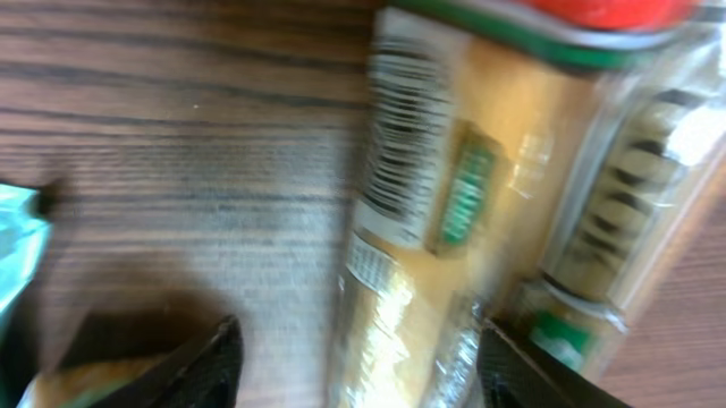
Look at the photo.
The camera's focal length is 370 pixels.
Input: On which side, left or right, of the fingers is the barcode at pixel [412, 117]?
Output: Right.
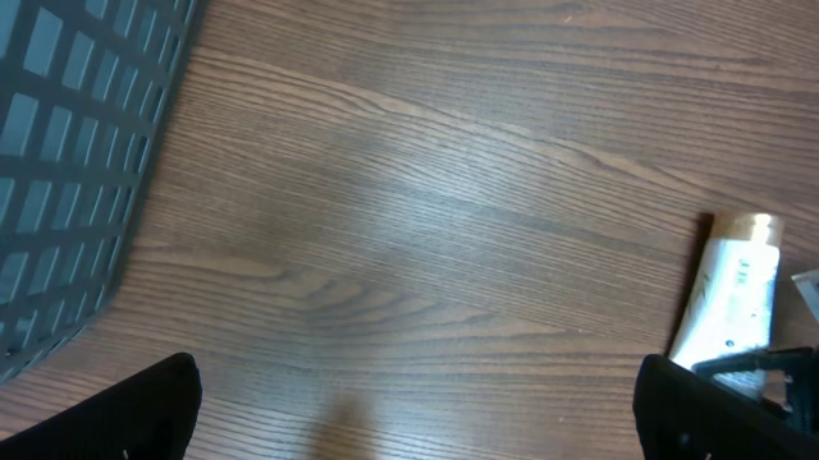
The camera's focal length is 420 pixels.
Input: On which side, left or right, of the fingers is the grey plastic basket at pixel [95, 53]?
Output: Left.
